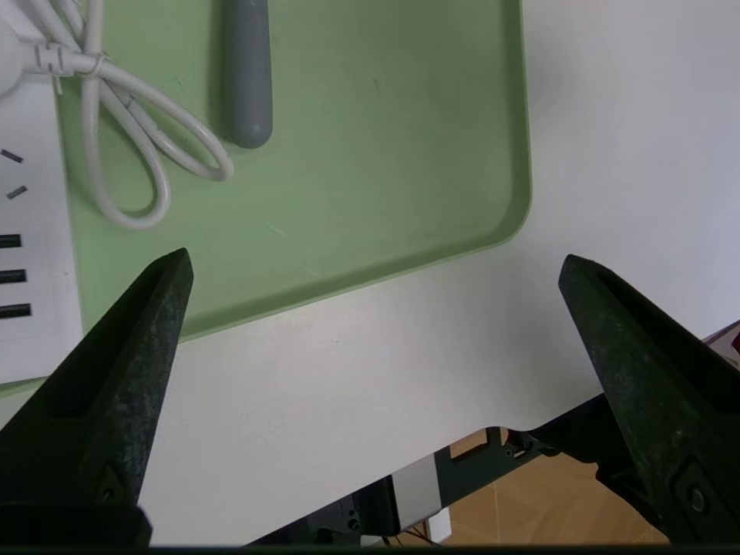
Operator: dist the point at [52, 395] to the point at [296, 198], in centimeters? Roughly is fine. Answer in JSON.
Robot: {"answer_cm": 21}
Operator: Along the viewing direction, how far away is the point at [642, 101], in centimeters? Roughly is fine. Answer in JSON.
Robot: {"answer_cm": 42}
Operator: how far the point at [642, 101] from the point at [475, 423]
Use centimeters. Roughly is fine. Answer in JSON.
Robot: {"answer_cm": 30}
Operator: the point at [475, 423] or the point at [52, 395] nearer to camera
Answer in JSON.
Robot: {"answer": "point at [52, 395]"}
Operator: How far does the camera sit from the point at [296, 198], in centimeters? Roughly is fine. Answer in JSON.
Robot: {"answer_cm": 27}
Operator: what depth is the point at [209, 363] at
Use centimeters. Roughly is fine. Answer in JSON.
Robot: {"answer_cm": 26}
Operator: How far from the point at [209, 363] is the point at [398, 444], in centimeters? Roughly is fine. Answer in JSON.
Robot: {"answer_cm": 15}
